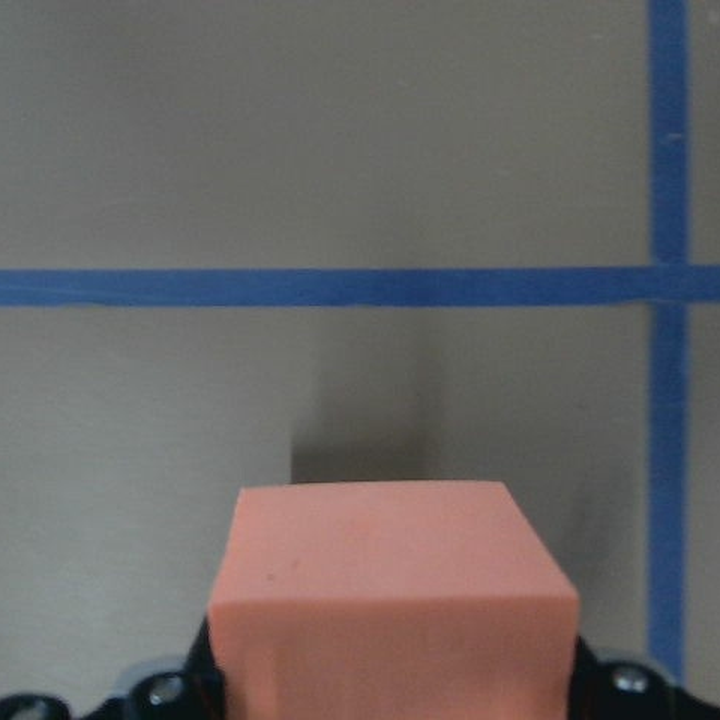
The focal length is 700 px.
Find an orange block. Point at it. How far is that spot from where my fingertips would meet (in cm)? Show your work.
Where the fingertips would meet: pixel (375, 613), depth ≈ 16.0 cm
Orange block: pixel (372, 600), depth ≈ 11.8 cm
Ahead = object depth − fingertip depth = 11.8 − 16.0 = -4.2 cm
Right of the fingertips ≈ -0.4 cm
Down from the fingertips ≈ -1.7 cm
Straight-line distance = √(ahead² + right² + down²) = √((-4.2)² + (-0.4)² + (-1.7)²) = 4.5 cm
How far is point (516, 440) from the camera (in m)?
0.185
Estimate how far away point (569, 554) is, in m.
0.186
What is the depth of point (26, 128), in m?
0.189
